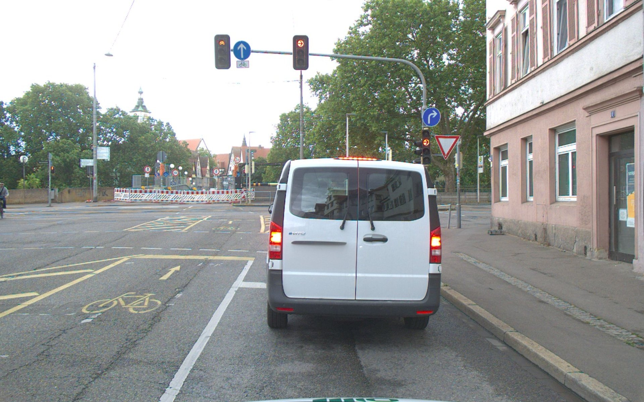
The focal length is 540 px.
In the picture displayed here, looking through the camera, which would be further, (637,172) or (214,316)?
(637,172)

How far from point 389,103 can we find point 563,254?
3057 centimetres

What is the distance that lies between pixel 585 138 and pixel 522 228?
15.2 ft

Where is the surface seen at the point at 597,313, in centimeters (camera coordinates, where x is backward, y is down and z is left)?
(-696, 142, -347)

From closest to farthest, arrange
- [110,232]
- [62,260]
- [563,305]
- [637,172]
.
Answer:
[563,305]
[637,172]
[62,260]
[110,232]

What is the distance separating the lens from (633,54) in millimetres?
10035

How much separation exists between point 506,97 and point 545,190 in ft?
13.6

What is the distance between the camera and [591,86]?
11496 mm

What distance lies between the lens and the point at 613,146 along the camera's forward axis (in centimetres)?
1137

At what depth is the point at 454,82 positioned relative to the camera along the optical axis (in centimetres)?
4600

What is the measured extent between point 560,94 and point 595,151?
2.41 m

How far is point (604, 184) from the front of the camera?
37.4 feet

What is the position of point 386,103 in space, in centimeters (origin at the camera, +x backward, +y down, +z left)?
(-4901, -811, -534)

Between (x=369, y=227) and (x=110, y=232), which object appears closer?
(x=369, y=227)

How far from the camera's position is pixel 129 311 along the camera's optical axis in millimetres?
6791

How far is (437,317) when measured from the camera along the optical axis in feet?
17.9

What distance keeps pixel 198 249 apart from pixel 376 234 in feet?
28.6

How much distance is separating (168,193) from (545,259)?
38.5 meters

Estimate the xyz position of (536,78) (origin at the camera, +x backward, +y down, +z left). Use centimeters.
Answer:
(-1495, -315, -577)

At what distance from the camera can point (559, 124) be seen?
1346 centimetres

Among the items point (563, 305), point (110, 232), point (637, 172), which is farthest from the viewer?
point (110, 232)

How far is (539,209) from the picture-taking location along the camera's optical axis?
1492cm

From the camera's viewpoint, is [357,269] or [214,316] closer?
[357,269]
